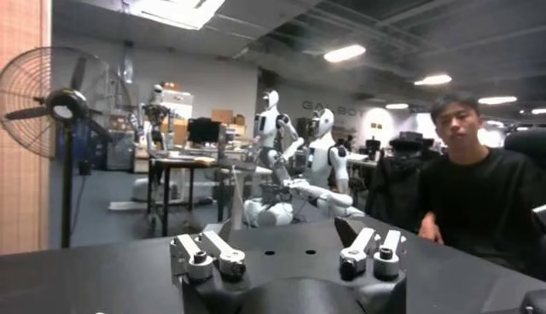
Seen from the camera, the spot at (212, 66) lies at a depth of 7.28 m.
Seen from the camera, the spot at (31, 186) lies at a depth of 1.51 m.
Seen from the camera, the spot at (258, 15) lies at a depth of 5.15 m.
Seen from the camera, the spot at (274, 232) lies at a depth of 0.74 m.
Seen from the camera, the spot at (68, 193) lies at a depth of 1.24 m.
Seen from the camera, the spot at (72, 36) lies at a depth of 6.13 m.
